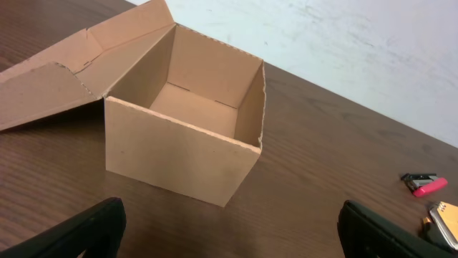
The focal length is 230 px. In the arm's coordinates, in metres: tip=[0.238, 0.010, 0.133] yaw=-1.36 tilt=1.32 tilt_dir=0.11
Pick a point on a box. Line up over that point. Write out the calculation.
Box: pixel (179, 84)
Spot straight below the gripper: below the picture
Error right in the picture ≈ -0.039 m
Error up in the picture ≈ 0.285 m
Picture right, in the arm's axes = (cos(yaw), sin(yaw)) = (cos(-1.36), sin(-1.36)) = (0.209, -0.978)
Picture up, in the arm's axes = (-sin(yaw), cos(yaw)) = (0.978, 0.209)
Move = error right · picture right + error up · picture up = -0.039 · (0.209, -0.978) + 0.285 · (0.978, 0.209) = (0.271, 0.098) m
Target = tip + move = (0.238, 0.010) + (0.271, 0.098) = (0.509, 0.108) m
Distance to move = √(0.271² + 0.098²) = 0.288 m
Lined up before the move (within 0.02 m)? 0.288 ≥ 0.02, so no
